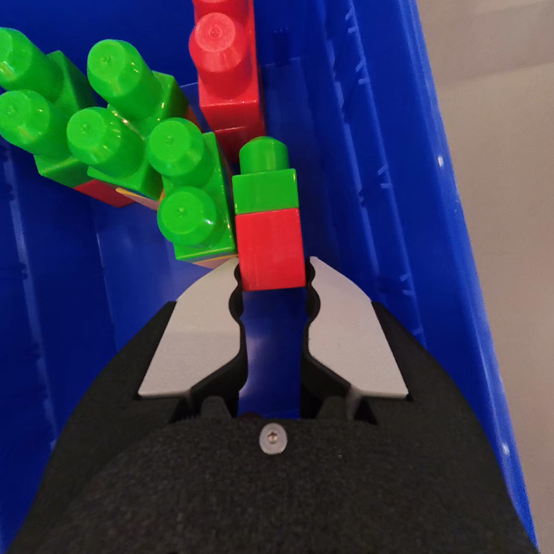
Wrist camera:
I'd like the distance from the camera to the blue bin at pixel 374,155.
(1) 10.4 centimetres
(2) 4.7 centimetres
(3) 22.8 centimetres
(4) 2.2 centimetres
(1)

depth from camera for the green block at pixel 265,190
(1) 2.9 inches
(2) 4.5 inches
(2)

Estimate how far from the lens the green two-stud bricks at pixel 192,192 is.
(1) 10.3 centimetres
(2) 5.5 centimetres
(1)

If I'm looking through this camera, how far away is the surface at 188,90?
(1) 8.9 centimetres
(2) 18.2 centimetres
(2)

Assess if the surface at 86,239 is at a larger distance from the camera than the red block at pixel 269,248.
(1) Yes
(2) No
(1)

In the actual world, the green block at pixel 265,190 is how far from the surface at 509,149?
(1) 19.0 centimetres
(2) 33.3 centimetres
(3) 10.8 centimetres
(1)

